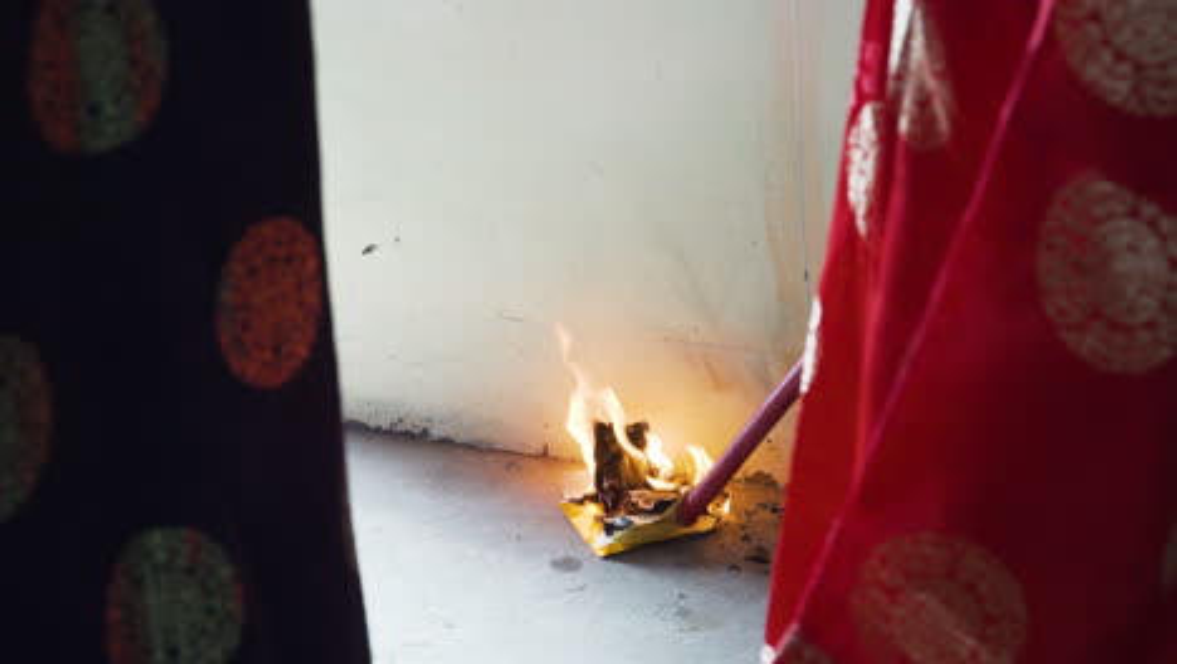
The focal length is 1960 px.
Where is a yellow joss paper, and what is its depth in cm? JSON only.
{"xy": [635, 531], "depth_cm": 263.2}
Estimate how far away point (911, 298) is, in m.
1.498
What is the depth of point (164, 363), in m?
1.372
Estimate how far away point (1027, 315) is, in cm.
141.2
